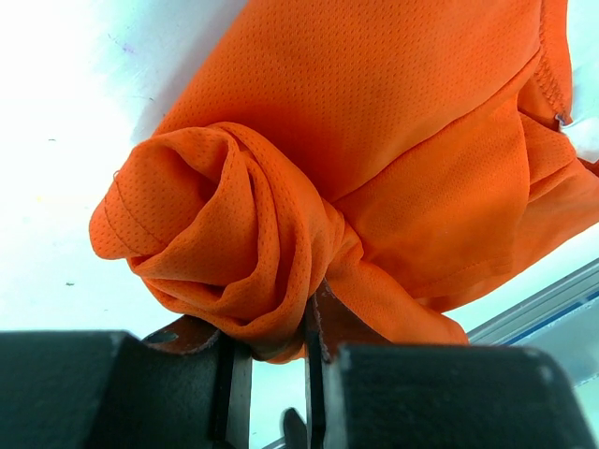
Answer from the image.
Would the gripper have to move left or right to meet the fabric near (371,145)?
Should be right.
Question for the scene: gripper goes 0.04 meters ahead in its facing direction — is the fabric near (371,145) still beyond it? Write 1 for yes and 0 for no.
0
